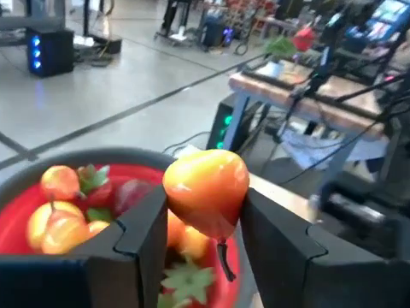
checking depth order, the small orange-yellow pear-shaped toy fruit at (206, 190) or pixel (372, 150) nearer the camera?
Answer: The small orange-yellow pear-shaped toy fruit at (206, 190)
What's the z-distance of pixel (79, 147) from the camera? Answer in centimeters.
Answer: ~200.7 cm
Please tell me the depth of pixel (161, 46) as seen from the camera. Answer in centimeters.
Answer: ~515.3 cm
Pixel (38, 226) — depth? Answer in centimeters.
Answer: ~18.7 cm
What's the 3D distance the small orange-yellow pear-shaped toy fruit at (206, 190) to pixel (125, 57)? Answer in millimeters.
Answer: ~4473 mm
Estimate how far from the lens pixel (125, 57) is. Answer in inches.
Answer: ~162.6 in
